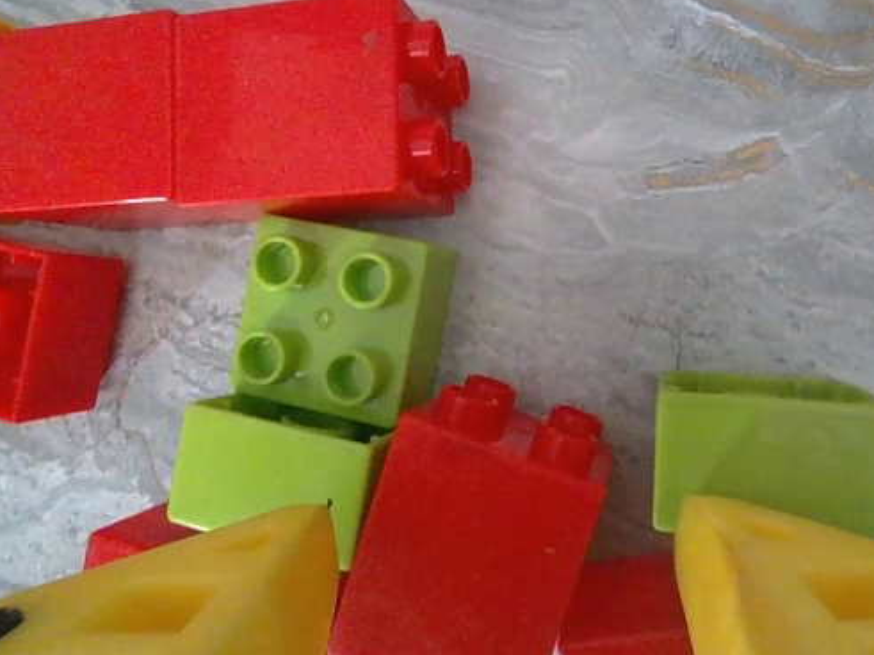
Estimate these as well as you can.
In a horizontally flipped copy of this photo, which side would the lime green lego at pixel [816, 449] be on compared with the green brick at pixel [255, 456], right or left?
left
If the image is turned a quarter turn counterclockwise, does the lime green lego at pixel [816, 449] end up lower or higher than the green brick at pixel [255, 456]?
higher
